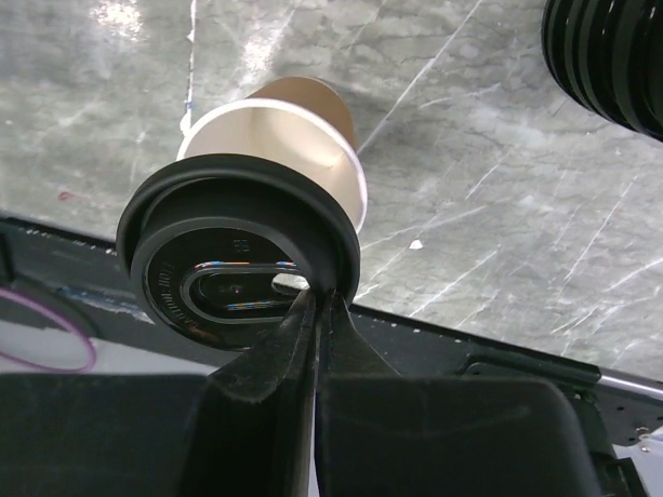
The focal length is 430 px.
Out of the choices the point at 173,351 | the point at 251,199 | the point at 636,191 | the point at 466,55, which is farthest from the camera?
the point at 173,351

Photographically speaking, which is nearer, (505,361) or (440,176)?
(440,176)

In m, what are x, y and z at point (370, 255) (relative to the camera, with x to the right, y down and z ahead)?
(0.030, 0.005, 0.323)

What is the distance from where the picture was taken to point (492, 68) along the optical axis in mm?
235

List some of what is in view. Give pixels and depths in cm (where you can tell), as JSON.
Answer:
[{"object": "coffee cup", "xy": [307, 106]}, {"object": "lid", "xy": [236, 252], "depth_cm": 14.0}]

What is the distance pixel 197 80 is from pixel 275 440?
253 mm

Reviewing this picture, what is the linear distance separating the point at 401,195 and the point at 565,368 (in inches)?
9.02

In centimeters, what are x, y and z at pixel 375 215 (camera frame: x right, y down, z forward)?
(3.1, -2.3, 30.2)

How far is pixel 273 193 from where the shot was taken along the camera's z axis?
0.136 meters

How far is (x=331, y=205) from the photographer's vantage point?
0.141 metres

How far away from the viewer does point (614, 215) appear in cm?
28.0

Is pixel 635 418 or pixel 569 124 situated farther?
pixel 635 418

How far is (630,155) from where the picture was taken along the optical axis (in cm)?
25.5

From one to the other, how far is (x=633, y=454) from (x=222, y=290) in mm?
495

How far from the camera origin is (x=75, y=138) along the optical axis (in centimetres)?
29.2

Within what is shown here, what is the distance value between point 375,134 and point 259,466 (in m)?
0.236

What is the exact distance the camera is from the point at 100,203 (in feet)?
1.060

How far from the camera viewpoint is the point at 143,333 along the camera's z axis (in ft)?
1.323
